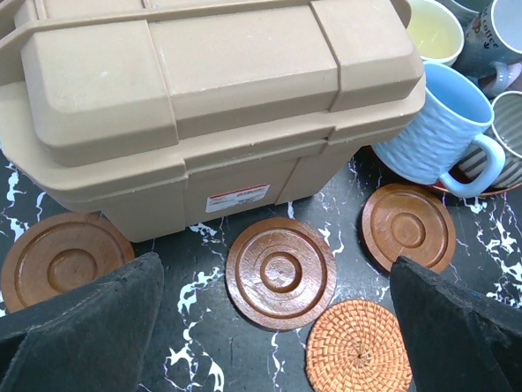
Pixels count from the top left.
Does the ray from the fingers go within 20 millimetres of the tan toolbox at pixel <188, 109>? Return a boolean.

false

Could you estimate how far the brown coaster at pixel <281, 271> is from the fingertips of the gripper? In mm, please. Leave out the unit.

228

What's the along-axis gap between the gripper tips and the tan toolbox at pixel <188, 109>? In mm, please. Leave out the unit.

73

Figure out whether the woven coaster at pixel <359, 374> lies left or right of the hand.

right

